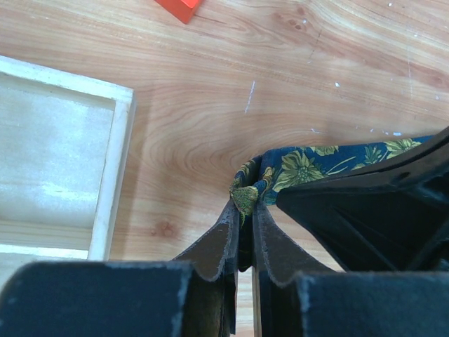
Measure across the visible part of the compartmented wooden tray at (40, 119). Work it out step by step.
Actual size: about 8.1 cm
Opposite edges: (31, 253), (41, 67)
Size in pixels = sqrt((41 - 31)^2 + (253 - 67)^2) = 186 px
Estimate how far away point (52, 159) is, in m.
0.169
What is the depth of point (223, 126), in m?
0.203
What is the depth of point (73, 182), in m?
0.173
